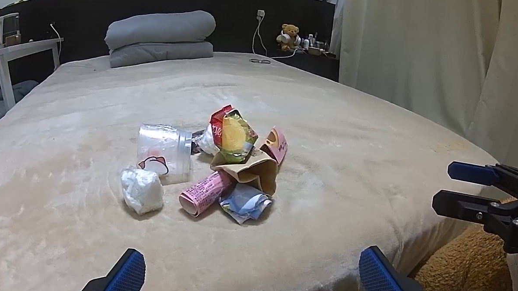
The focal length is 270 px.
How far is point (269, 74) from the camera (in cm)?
120.1
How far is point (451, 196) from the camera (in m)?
0.151
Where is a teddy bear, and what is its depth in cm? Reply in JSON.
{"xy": [289, 36], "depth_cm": 204.1}
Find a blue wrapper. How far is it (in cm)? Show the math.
Location: (246, 204)
Edge pixels: (231, 217), (258, 189)
Apparent size = √((258 - 231)² + (217 - 189)²) = 39 px
Physical size ≈ 4.6 cm
Depth = focal length · physical size / apparent size = 270 · 4.6 / 39 = 31.8 cm
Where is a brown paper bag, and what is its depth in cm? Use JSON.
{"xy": [252, 170], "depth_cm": 31.4}
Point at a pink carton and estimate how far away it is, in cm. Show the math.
Location: (205, 193)
Edge pixels: (197, 182), (214, 203)
Apparent size = √((214 - 197)² + (203 - 182)²) = 27 px
Physical size ≈ 3.1 cm
Depth = focal length · physical size / apparent size = 270 · 3.1 / 27 = 31.0 cm
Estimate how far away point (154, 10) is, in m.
1.590
